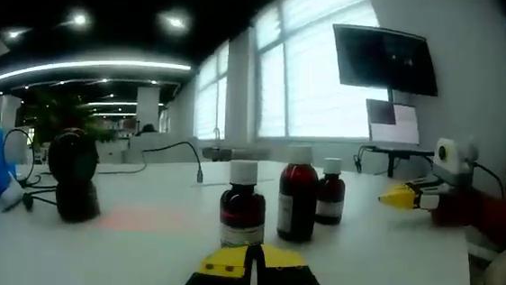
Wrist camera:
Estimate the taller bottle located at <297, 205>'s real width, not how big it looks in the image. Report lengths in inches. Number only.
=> 2
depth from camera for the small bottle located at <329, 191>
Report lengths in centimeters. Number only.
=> 25
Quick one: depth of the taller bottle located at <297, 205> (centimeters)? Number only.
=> 21
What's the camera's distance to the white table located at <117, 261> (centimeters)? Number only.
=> 15
